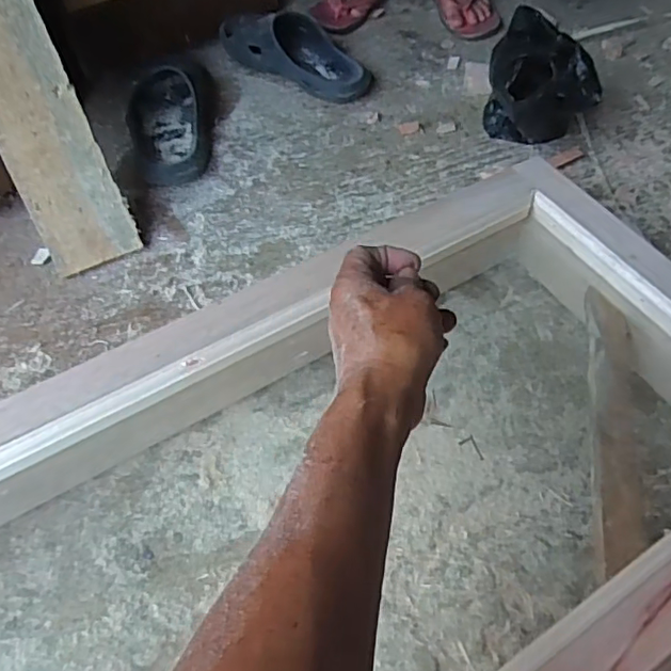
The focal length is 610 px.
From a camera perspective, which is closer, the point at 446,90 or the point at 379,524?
the point at 379,524

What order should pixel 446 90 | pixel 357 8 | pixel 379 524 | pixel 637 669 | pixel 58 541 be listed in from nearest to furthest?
1. pixel 379 524
2. pixel 637 669
3. pixel 58 541
4. pixel 446 90
5. pixel 357 8

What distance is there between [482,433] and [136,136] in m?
0.64

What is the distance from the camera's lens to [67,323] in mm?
710

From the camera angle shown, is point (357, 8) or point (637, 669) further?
point (357, 8)

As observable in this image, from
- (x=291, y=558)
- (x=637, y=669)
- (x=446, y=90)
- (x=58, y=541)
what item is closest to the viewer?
(x=291, y=558)

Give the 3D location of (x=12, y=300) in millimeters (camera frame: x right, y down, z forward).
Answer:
(-387, -42, 728)

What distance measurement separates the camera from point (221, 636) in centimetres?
21.8

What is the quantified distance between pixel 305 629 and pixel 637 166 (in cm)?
85.3

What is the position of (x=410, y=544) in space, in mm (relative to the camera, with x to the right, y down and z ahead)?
(69, 193, 559)

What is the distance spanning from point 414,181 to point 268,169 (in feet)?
0.68

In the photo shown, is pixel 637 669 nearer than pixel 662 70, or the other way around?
pixel 637 669

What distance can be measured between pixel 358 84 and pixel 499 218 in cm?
41.5

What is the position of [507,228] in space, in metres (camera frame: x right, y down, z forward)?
(0.192, -0.119, 0.677)

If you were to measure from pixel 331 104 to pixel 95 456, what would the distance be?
26.01 inches

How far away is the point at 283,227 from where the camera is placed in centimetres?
79.5

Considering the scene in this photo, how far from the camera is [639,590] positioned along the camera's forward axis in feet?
1.41

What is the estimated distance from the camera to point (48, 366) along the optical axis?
0.67 m

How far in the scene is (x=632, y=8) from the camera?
1104mm

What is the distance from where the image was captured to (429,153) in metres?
0.88

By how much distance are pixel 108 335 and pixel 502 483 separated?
46.2 cm

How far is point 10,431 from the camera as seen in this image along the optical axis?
495mm

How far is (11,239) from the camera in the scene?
79.2 cm
